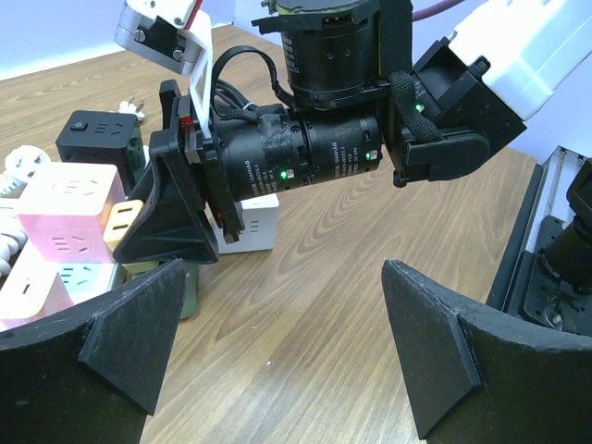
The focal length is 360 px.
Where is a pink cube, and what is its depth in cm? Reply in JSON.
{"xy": [62, 208], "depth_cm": 26.2}
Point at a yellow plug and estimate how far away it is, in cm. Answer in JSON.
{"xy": [124, 212], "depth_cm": 28.0}
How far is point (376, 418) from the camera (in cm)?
28.0
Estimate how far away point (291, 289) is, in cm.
35.1
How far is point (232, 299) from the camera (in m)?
0.333
